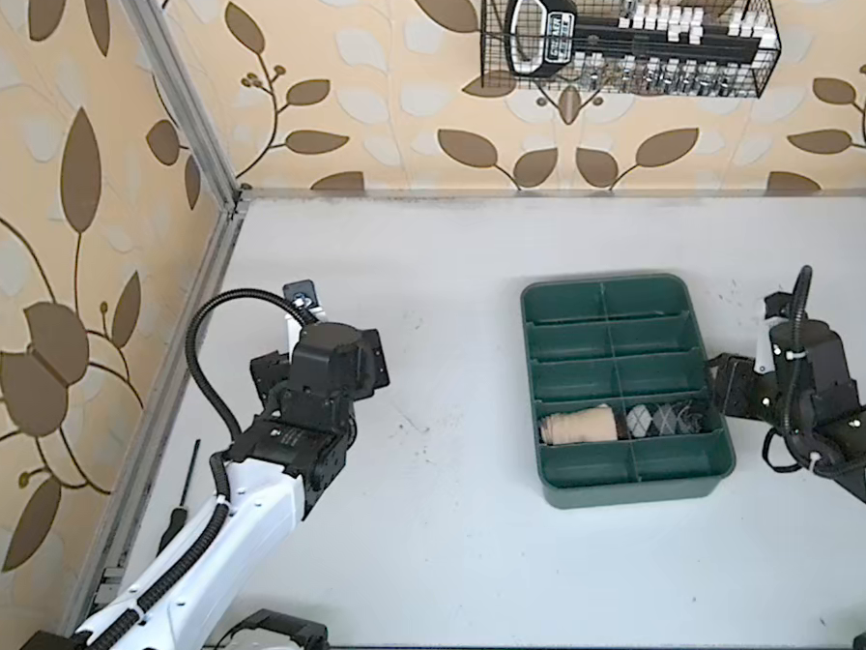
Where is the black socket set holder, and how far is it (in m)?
(545, 31), 0.849 m
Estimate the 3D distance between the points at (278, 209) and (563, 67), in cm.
59.2
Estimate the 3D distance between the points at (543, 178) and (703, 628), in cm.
73.5
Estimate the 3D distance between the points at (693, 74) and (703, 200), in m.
0.37
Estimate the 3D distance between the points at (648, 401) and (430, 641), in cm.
37.9
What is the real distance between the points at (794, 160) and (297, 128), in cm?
82.4
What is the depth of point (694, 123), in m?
1.16
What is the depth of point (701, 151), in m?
1.18
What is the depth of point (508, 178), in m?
1.24
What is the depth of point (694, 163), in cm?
121.1
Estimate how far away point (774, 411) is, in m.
0.73
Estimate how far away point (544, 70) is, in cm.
88.8
